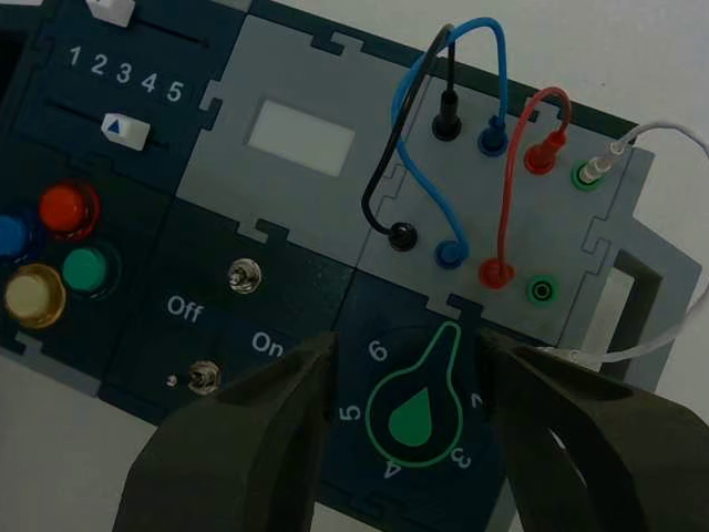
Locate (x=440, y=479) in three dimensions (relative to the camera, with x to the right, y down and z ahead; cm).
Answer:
(4.0, 9.8, 21.3)

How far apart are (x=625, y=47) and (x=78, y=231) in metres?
0.338

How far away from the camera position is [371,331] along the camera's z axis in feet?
0.729

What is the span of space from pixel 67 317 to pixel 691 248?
0.359 metres

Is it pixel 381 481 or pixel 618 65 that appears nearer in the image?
pixel 381 481

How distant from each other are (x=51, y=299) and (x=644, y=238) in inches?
11.27

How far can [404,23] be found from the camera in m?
0.311

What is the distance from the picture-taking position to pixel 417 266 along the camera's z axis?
22.0 cm

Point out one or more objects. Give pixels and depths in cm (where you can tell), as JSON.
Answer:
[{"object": "knob", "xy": [418, 410], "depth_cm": 19.6}, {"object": "black wire", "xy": [397, 131]}, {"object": "blue wire", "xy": [420, 180]}, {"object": "red wire", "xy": [507, 184]}]

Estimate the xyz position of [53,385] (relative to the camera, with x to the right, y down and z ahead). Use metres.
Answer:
(-0.209, 0.083, 0.339)

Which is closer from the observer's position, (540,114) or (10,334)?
(540,114)

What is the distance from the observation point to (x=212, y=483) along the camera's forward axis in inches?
2.76

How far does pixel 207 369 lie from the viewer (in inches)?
9.17

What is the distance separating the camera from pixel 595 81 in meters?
0.291

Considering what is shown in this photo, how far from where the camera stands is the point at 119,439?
33.0cm

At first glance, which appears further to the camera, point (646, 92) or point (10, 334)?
point (646, 92)

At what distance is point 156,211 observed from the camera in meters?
0.242

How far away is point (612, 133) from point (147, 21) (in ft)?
0.775
